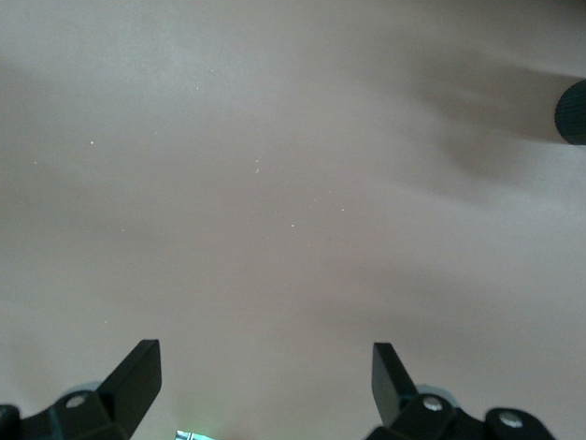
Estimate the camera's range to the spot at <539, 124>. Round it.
Roughly 54cm.
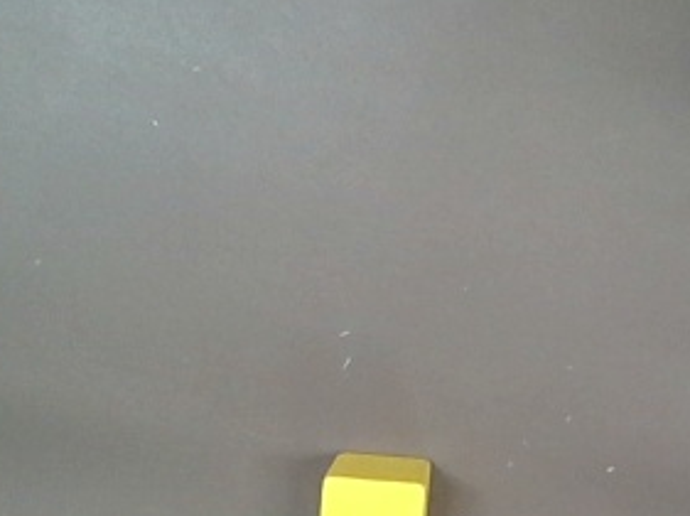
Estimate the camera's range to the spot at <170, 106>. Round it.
Roughly 51cm.
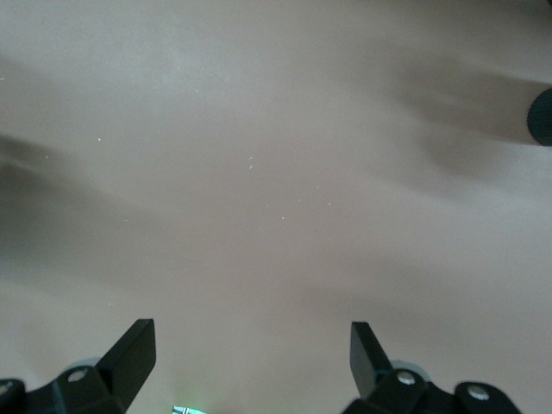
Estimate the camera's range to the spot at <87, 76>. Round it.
Roughly 55cm.
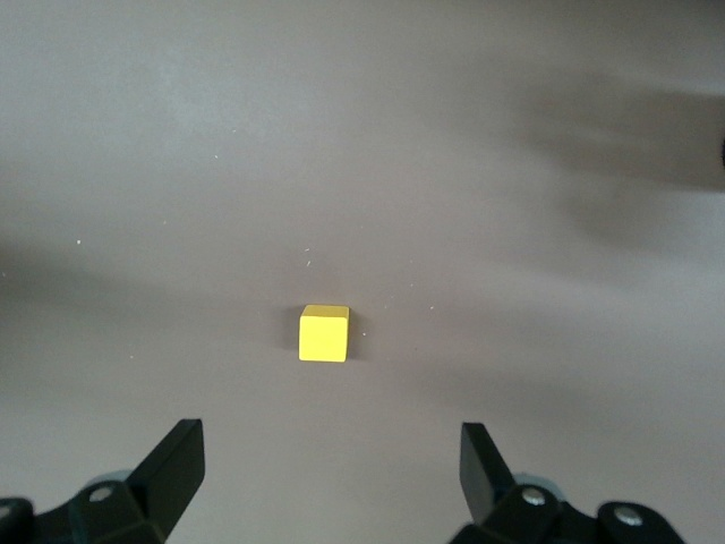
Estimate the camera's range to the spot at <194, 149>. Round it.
Roughly 48cm.
